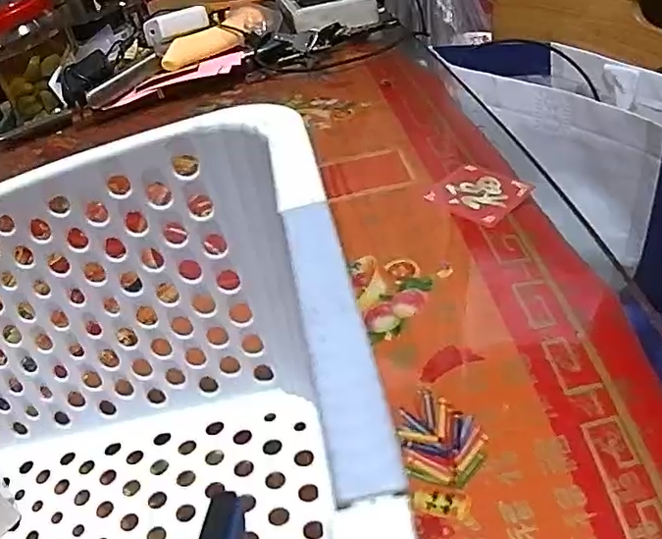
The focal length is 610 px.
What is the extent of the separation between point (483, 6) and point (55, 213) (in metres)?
0.732

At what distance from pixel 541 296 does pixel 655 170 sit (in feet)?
0.745

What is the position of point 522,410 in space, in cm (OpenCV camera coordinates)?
(7.8, 5.5, 23.1)

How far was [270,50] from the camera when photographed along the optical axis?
0.586 m

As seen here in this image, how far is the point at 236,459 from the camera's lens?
21.9 centimetres

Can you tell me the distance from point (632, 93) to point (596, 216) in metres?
0.161

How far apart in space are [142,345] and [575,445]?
17.4cm

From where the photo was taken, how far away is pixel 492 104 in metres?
0.491

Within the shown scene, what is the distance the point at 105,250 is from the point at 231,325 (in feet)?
0.181

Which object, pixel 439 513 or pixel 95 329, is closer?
pixel 439 513

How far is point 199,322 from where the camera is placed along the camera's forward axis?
0.728 feet

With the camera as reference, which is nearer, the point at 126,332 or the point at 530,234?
the point at 126,332

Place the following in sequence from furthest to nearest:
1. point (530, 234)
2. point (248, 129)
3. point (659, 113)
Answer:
1. point (659, 113)
2. point (530, 234)
3. point (248, 129)

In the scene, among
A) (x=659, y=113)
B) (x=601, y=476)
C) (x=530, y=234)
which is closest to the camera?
(x=601, y=476)

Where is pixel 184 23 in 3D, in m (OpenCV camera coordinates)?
(-0.151, -0.268, 0.596)

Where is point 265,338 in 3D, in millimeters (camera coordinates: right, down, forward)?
(-25, 26, 227)

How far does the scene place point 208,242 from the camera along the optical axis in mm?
203

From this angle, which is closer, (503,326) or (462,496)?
(462,496)

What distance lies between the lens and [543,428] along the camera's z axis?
0.729 ft

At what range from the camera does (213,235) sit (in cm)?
20.2

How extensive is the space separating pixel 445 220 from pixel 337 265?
23.9cm

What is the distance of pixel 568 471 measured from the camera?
205 mm

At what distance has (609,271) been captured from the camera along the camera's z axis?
0.287m
